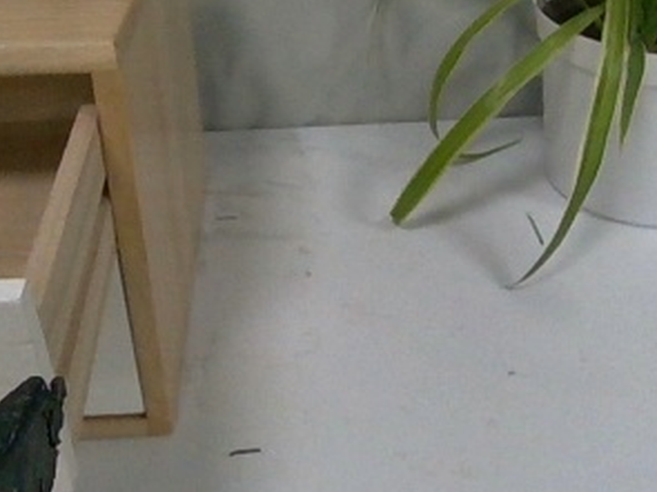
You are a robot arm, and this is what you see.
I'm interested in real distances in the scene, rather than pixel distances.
the point at (299, 479) → the point at (471, 415) length	9.5 centimeters.
the point at (482, 408) camera depth	46.3 centimeters.
the point at (299, 479)/the point at (622, 134) closer to camera	The point at (299, 479).
the point at (41, 341) camera distance	24.0 centimeters.
3D dist the point at (622, 134) to the point at (41, 341)	38.9 centimeters.
which nearer the point at (471, 415) vs the point at (653, 139)	The point at (471, 415).
